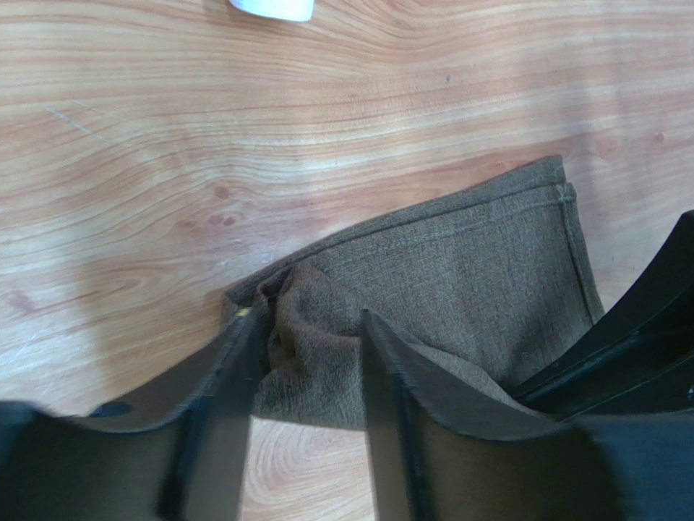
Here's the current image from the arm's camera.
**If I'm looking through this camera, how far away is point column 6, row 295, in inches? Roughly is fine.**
It's about 6 inches away.

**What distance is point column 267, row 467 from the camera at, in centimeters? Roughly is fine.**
19 centimeters, roughly.

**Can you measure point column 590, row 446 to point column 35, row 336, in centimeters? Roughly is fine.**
Straight line: 17 centimeters.

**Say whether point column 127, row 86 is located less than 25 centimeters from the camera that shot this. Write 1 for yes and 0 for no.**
1

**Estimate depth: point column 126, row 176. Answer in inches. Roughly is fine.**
Approximately 6 inches.

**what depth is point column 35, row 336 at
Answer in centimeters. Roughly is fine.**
I'd say 15 centimeters.

